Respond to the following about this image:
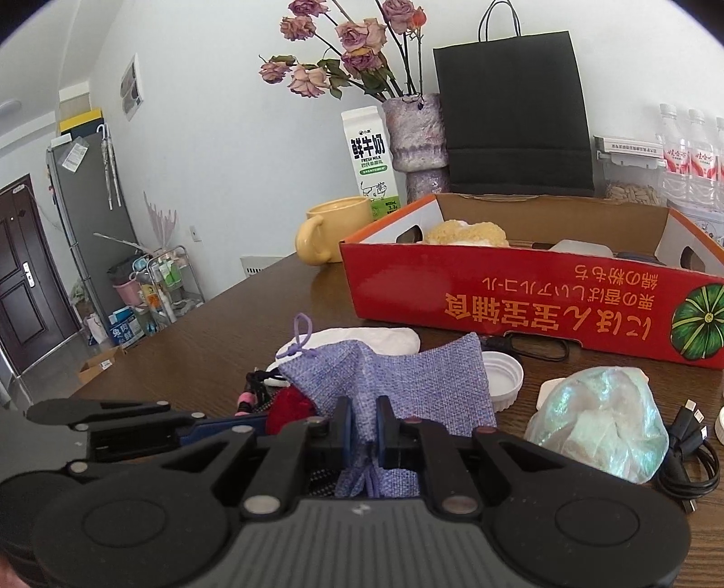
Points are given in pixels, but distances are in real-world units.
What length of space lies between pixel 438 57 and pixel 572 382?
0.591 metres

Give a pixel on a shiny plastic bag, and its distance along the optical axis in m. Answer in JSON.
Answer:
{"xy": [597, 420], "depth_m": 0.097}

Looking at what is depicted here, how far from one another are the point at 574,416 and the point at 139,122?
7.316ft

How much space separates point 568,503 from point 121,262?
2.856m

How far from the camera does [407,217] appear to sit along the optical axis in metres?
0.359

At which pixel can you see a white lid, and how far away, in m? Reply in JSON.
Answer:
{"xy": [502, 380], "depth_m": 0.181}

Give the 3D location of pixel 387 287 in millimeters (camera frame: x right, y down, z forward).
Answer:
(19, -31, 266)

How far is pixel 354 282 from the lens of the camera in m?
0.281

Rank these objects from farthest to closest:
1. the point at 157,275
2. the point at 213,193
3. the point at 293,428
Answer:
1. the point at 157,275
2. the point at 213,193
3. the point at 293,428

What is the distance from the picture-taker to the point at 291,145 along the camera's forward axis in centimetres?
86.4

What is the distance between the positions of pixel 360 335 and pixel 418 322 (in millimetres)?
48

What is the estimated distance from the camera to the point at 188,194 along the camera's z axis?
53.18 inches

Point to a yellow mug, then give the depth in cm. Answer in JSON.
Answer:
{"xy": [335, 229], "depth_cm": 44.3}

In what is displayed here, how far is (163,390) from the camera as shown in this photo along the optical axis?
273 mm

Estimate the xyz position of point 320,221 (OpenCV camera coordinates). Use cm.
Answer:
(-5.7, -14.1, 43.4)

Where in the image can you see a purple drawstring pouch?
(397,380)

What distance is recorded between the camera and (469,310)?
237mm

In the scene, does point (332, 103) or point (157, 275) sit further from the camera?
point (157, 275)

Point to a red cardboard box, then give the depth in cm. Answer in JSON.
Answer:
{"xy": [543, 307], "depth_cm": 20.3}

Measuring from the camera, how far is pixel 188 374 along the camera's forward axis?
29.0cm

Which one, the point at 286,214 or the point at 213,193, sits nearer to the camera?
the point at 286,214

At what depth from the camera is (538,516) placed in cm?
4.7
